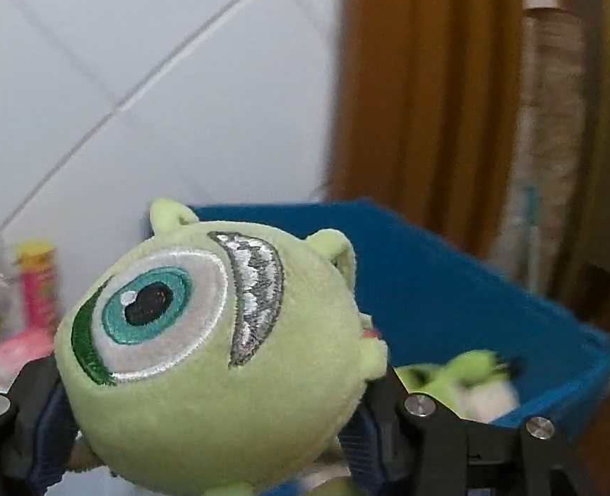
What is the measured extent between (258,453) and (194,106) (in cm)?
79.5

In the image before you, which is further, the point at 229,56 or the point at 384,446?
the point at 229,56

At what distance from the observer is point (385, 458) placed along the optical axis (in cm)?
7.4

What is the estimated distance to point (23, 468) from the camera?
59mm

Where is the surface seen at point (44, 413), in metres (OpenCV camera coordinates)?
(-0.049, 0.035, 0.071)

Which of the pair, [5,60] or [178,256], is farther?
[5,60]

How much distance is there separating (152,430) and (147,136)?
77.8cm

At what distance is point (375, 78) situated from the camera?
0.801 metres

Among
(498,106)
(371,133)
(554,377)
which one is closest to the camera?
(554,377)

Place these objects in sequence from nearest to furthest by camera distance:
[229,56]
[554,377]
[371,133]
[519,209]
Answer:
[554,377], [229,56], [371,133], [519,209]

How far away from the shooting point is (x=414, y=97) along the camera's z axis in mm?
816

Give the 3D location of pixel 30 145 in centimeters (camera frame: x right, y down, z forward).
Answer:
(-49.5, -18.2, 66.6)

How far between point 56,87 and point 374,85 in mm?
604

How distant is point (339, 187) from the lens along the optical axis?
0.879m

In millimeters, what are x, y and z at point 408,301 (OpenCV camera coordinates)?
(170, 87, 696)

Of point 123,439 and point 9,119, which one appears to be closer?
point 123,439

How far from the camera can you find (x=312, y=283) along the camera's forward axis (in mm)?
82

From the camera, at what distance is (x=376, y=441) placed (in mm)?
78

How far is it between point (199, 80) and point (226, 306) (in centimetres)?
78.2

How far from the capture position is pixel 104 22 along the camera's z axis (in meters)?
0.643

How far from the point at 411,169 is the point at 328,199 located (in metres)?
0.195

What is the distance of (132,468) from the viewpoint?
0.072m

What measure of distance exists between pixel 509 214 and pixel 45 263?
109.3 cm
